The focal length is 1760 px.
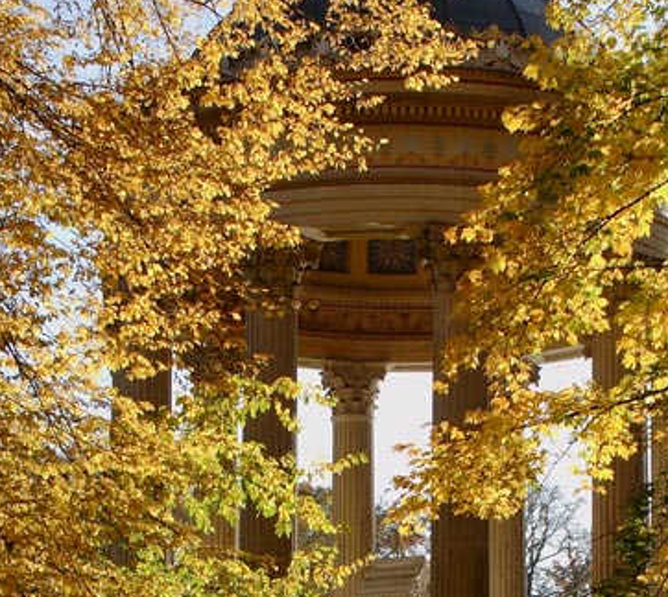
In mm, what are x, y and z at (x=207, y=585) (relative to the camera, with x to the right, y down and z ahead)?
(-1745, 3954, 24183)

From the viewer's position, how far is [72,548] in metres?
16.9

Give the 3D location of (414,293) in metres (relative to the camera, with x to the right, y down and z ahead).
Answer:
(2.69, -0.15, 59.13)

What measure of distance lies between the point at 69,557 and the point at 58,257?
2986 millimetres

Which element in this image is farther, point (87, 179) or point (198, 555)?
point (198, 555)

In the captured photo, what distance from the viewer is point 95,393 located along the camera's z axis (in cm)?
1788

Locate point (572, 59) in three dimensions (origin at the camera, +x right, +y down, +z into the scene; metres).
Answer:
(2.52, -2.51, 18.68)

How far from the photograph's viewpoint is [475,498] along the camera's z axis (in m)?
19.0

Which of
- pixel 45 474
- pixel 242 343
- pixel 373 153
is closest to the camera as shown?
pixel 45 474

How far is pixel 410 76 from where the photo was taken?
21772 mm

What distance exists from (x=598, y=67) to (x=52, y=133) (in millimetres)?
5501

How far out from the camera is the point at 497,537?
4574 cm

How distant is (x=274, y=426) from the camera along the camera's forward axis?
3937 cm

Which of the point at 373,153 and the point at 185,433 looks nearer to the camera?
the point at 185,433

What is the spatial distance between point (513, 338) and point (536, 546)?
183 feet

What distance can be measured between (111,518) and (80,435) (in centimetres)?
93

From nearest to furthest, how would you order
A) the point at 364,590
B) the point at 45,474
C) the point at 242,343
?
the point at 45,474 → the point at 242,343 → the point at 364,590

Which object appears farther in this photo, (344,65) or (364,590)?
(364,590)

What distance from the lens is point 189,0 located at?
1965cm

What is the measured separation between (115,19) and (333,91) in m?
2.81

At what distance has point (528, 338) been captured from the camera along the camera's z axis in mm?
18562

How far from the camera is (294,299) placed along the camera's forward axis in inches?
1622

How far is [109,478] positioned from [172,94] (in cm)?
405
